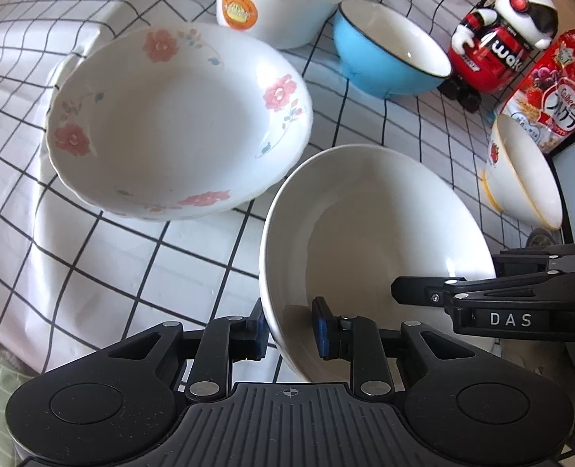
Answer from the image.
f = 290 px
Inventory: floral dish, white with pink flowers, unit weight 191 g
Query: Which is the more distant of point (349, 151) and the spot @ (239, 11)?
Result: The spot @ (239, 11) is the farther one.
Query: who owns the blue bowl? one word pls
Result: unknown
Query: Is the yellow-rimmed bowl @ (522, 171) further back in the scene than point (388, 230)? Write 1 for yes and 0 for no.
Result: 1
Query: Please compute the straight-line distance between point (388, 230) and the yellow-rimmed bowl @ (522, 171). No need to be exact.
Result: Roughly 28 centimetres in a straight line.
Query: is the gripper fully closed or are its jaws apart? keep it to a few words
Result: jaws apart, not fully closed
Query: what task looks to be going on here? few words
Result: handling dishes on a table
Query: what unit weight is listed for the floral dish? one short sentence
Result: The listed unit weight is 191 g.
